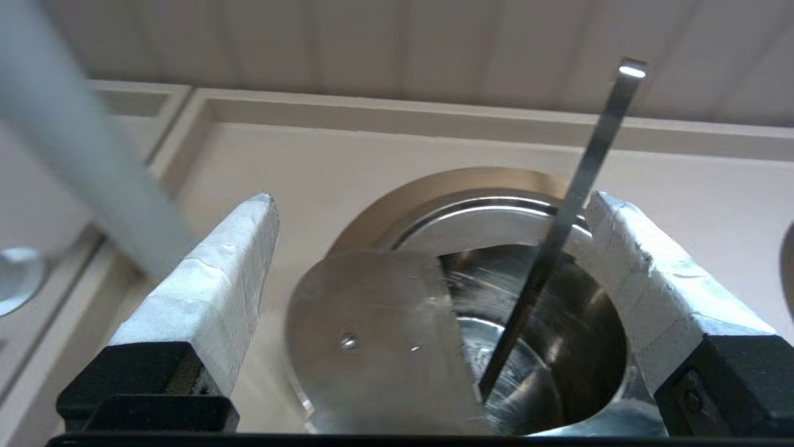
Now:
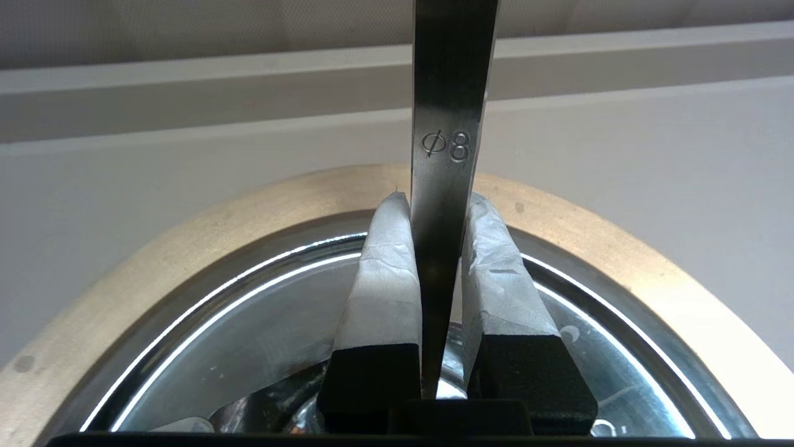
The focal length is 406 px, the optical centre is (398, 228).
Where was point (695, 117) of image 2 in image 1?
[743, 186]
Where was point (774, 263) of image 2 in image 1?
[769, 270]
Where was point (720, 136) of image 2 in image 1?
[757, 200]
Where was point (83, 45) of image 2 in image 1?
[404, 94]
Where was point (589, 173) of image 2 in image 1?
[663, 204]
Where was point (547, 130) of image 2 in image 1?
[641, 177]
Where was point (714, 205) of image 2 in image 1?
[739, 234]
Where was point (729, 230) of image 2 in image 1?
[745, 248]
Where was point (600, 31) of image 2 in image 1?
[686, 126]
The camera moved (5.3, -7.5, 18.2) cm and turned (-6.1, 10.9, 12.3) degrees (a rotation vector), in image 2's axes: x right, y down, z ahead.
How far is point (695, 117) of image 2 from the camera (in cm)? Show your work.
In image 1: (743, 186)
Lens distortion: small
Without the rotation = (743, 186) rotated by (6.1, -10.9, -12.3) degrees = (615, 92)
Disparity in x = 615 - 695 = -80 px
Pixels from centre = 615 - 398 = 217 px
Depth = (focal length * move right - pixels from centre * move ahead) / disparity = (406 * 5.3 - 217 * 18.2) / (-80) = (2151.8 - 3949.4) / (-80) = -1797.6 / (-80) = 22.5 cm
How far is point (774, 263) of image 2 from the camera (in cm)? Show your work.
In image 1: (769, 270)
Lens distortion: small
Without the rotation = (769, 270) rotated by (6.1, -10.9, -12.3) degrees = (645, 162)
Disparity in x = 645 - 774 = -129 px
Pixels from centre = 645 - 398 = 247 px
Depth = (focal length * move right - pixels from centre * move ahead) / disparity = (406 * 5.3 - 247 * 18.2) / (-129) = (2151.8 - 4495.4) / (-129) = -2343.6 / (-129) = 18.2 cm
